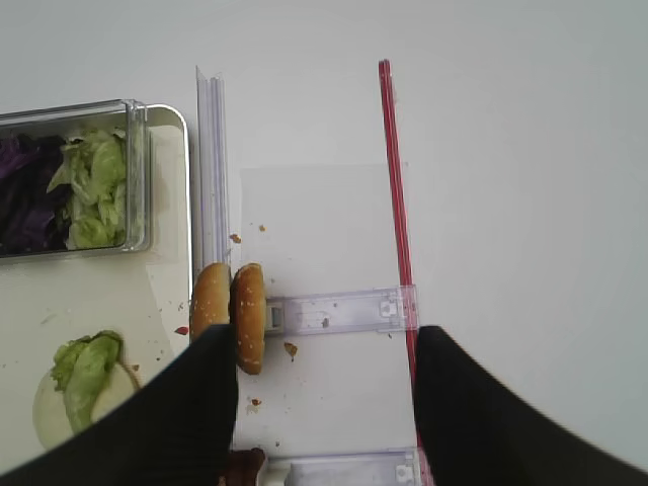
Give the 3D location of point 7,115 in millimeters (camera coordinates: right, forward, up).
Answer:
(-296, 462, 104)

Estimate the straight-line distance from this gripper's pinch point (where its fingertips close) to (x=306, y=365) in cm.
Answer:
31.9

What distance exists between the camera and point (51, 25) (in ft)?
1.692

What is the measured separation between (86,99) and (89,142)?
0.192 ft

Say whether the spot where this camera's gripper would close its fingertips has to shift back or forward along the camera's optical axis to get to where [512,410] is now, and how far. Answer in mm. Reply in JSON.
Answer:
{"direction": "back", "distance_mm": 38}

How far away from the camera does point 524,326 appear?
413 mm

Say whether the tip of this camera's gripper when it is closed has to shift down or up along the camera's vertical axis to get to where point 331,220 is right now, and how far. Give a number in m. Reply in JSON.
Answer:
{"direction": "up", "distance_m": 0.040}

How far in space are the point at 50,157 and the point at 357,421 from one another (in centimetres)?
37.2

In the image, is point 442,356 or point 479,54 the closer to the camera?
point 442,356

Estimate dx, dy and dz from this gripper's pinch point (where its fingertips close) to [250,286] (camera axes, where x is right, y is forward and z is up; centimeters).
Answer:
(-5.5, 24.1, -1.0)

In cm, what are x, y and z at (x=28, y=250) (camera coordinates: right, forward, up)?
(-26.5, 44.3, -2.0)

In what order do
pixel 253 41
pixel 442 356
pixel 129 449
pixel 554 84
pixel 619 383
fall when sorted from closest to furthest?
pixel 129 449
pixel 442 356
pixel 619 383
pixel 554 84
pixel 253 41

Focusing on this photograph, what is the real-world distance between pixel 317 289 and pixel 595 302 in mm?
232

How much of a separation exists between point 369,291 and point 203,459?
13.55 inches

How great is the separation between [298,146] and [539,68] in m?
0.230

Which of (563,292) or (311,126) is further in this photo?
(311,126)

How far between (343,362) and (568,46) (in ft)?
1.143

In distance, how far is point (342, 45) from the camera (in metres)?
0.477

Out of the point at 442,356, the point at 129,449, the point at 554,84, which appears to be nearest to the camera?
the point at 129,449

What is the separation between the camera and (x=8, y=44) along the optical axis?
0.518m

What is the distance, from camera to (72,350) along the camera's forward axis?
426 mm

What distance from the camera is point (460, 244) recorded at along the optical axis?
0.431 metres

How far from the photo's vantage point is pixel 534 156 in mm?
438

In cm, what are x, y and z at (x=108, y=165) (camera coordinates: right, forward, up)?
(-19.2, 43.9, 5.5)

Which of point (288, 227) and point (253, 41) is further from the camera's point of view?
point (253, 41)

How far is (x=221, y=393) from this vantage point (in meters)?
0.105

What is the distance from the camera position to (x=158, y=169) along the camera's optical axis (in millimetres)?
474
